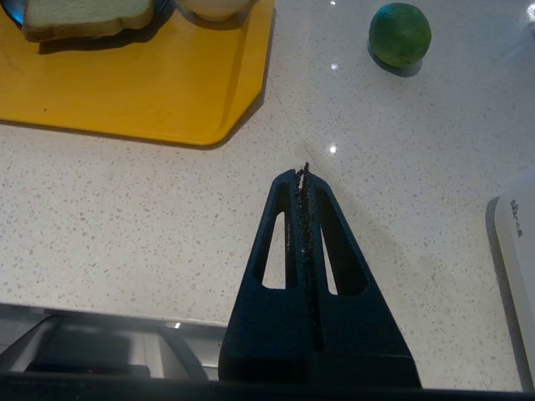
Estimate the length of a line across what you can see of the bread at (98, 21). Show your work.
Real size ≈ 12.7 cm
Edge pixels: (24, 21), (149, 21)
Size in the image = 149 - 24 = 125 px
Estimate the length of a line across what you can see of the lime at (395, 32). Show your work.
Real size ≈ 7.3 cm
Edge pixels: (371, 20), (427, 48)
Size in the image = sqrt((427 - 371)^2 + (48 - 20)^2) = 63 px
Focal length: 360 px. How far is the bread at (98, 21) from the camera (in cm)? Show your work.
Distance from the camera = focal length * real size / size in the image = 360 * 12.7 / 125 = 36.6 cm
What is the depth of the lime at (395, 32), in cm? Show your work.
Distance from the camera = focal length * real size / size in the image = 360 * 7.3 / 63 = 41.7 cm
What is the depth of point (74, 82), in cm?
38.8
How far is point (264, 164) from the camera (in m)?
0.36
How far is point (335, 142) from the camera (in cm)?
37.7
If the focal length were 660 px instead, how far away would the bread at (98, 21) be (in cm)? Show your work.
Distance from the camera = focal length * real size / size in the image = 660 * 12.7 / 125 = 67.1 cm
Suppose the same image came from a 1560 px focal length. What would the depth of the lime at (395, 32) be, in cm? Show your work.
Distance from the camera = focal length * real size / size in the image = 1560 * 7.3 / 63 = 180.8 cm
